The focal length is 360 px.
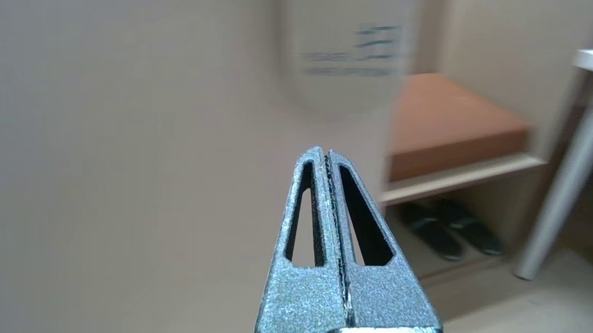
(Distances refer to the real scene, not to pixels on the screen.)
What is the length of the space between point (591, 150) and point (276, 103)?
89.3 centimetres

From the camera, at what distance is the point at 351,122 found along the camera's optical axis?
0.356 m

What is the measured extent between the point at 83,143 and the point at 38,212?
9.2 centimetres

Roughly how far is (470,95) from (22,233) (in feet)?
3.741

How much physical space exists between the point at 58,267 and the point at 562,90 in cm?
106.3

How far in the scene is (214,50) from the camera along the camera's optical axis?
0.293 meters

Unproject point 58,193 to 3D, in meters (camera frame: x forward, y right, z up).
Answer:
(0.327, -0.227, -0.026)

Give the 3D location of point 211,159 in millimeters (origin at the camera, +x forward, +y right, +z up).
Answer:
(344, -83, 6)

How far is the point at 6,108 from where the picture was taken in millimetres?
278

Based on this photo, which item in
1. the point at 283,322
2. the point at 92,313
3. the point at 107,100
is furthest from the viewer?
the point at 92,313

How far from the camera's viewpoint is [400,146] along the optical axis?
0.851 meters

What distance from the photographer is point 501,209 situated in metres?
1.107

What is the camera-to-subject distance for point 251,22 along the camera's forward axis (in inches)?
11.35

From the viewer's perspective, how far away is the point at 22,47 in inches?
10.18

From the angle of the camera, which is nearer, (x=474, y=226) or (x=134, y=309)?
(x=134, y=309)

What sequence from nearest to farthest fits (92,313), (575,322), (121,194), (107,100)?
(107,100), (121,194), (92,313), (575,322)

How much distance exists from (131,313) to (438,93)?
1022mm

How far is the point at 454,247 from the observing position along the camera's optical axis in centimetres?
112.8

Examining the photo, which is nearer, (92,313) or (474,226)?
(92,313)

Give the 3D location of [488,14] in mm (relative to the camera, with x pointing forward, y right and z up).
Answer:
(1008, 545, 432)

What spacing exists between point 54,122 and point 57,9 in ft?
0.303

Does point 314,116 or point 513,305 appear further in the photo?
point 513,305

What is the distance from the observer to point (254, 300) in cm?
47.0
